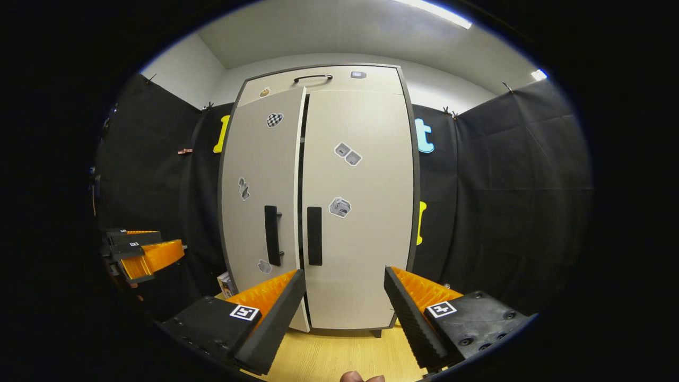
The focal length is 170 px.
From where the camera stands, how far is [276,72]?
399 millimetres

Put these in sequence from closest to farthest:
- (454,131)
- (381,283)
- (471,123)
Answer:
(381,283), (471,123), (454,131)

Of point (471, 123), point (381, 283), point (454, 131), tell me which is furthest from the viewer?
point (454, 131)

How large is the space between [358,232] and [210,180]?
1057mm

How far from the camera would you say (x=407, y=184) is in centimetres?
36.9

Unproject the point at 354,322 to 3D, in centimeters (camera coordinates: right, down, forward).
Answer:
(4.0, 42.5, 36.4)

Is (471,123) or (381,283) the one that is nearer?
(381,283)

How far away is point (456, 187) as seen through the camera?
110.0 cm

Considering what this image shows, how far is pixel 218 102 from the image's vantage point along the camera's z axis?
91.5 cm

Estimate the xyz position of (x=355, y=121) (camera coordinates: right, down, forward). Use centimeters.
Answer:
(3.7, -20.2, 37.6)

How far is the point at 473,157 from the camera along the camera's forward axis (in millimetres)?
913

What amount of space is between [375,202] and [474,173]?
3.424ft

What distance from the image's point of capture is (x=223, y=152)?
40.2 cm

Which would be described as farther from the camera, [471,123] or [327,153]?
[471,123]

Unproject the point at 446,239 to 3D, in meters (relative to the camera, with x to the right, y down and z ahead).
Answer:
(0.816, 0.387, 1.086)

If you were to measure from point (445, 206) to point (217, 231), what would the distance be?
1.618 m

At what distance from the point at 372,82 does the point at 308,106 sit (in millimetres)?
208

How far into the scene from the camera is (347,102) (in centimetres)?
38.0

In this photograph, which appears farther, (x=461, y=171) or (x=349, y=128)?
(x=461, y=171)

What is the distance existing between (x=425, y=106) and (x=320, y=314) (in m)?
1.638

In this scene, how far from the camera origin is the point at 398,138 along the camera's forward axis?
372 mm

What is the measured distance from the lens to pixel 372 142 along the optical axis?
1.223 feet

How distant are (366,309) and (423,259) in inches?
35.17
